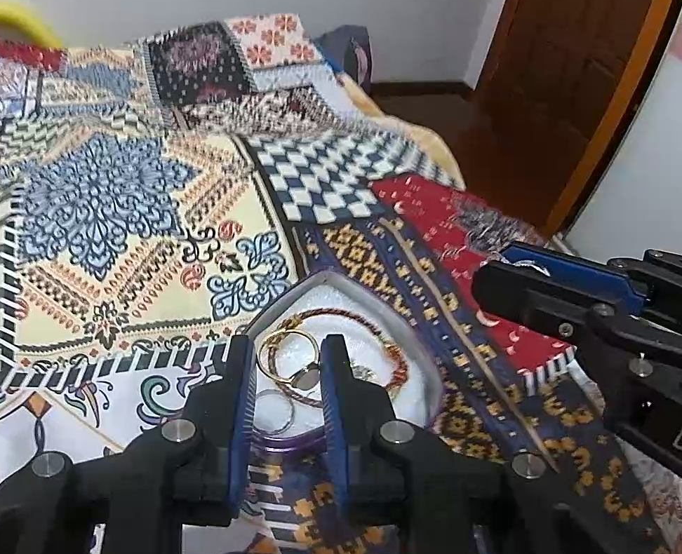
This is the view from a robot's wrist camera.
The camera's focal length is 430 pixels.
Operator: Quick one: the surface at x=625, y=85 or the heart-shaped jewelry box at pixel x=419, y=350, which is farther out from the camera?
Robot: The surface at x=625, y=85
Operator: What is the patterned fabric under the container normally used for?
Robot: Covering a bed
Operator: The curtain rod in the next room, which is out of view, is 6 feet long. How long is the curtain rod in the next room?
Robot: The curtain rod in the next room is 6 feet long.
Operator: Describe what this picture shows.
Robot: A black gripper is over a small container of jewelry resting on a colourful patchwork-patterned bedspread, with a brown door in the background.
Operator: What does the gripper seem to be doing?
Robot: It seems to be picking up or putting down a gold-coloured ring-shaped piece of jewelry at a small container.
